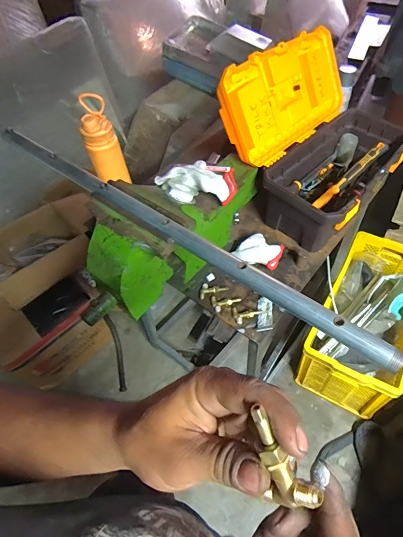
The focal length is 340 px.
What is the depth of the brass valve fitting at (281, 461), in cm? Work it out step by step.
Endpoints: (250, 407), (320, 505)
Physical size ≈ 6.5 cm
Apparent size = √((320 - 250)² + (505 - 407)²) = 120 px
Depth = focal length × physical size / apparent size = 340 × 6.5 / 120 = 18.4 cm
